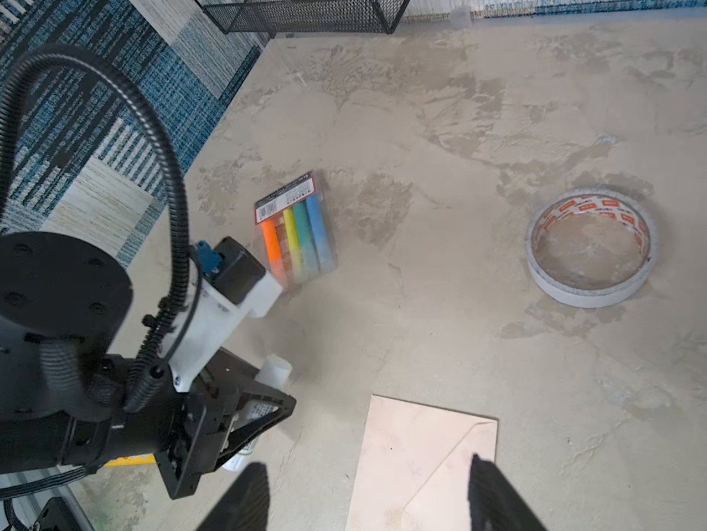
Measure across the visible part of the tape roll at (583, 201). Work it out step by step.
Real size ≈ 9.3 cm
Edges: (586, 188), (599, 307)
Apparent size = sqrt((599 - 586)^2 + (307 - 188)^2) = 120 px
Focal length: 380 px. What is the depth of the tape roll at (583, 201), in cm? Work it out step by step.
Distance = focal length * real size / apparent size = 380 * 9.3 / 120 = 29.5 cm
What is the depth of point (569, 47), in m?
0.404
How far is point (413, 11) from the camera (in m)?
0.548
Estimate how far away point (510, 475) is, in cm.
27.8
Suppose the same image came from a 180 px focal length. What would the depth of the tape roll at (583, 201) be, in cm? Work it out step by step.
Distance = focal length * real size / apparent size = 180 * 9.3 / 120 = 14.0 cm
